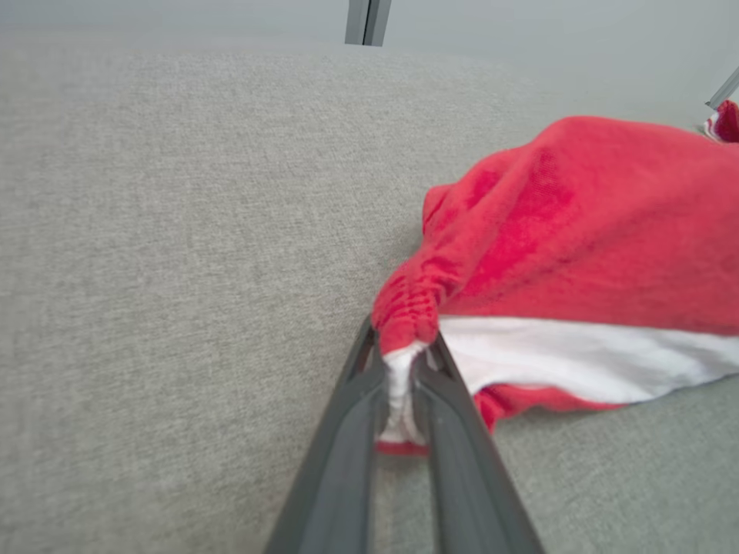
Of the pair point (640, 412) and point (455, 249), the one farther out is point (640, 412).
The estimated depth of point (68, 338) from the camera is 12 centimetres.
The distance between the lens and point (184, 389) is 11 centimetres.
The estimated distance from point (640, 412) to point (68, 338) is 20 centimetres.
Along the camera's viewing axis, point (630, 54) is 75 centimetres out.
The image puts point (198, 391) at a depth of 11 centimetres.
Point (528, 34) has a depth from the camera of 67 centimetres.
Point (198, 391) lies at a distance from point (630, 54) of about 102 centimetres.
